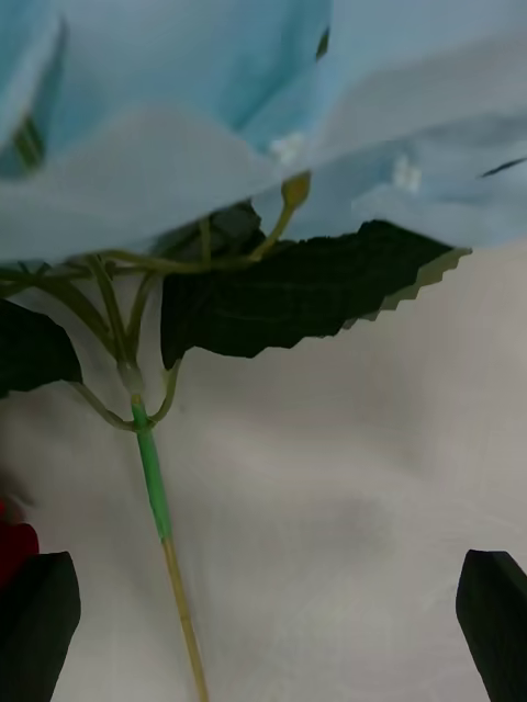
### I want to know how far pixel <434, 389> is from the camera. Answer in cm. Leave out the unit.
12.3

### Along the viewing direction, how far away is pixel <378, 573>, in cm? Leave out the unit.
13.4

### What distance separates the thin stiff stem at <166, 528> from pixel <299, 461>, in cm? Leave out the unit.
4.9

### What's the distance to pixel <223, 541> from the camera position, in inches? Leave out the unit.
5.4

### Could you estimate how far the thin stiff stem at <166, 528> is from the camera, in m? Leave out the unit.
0.138

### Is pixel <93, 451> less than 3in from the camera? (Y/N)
N

